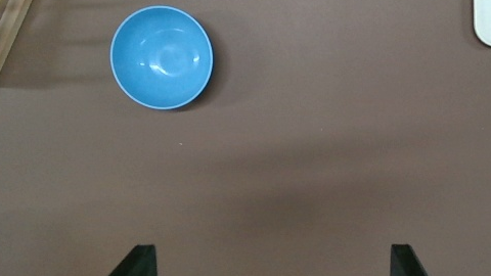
Which vertical line of a 3x3 composition grid lies closer to the blue bowl at pixel (161, 50): right or left?
A. right B. left
B.
Which direction of camera yaw, right or left, would take the blue bowl at pixel (161, 50) farther from the middle of the image?
A. right B. left
A.
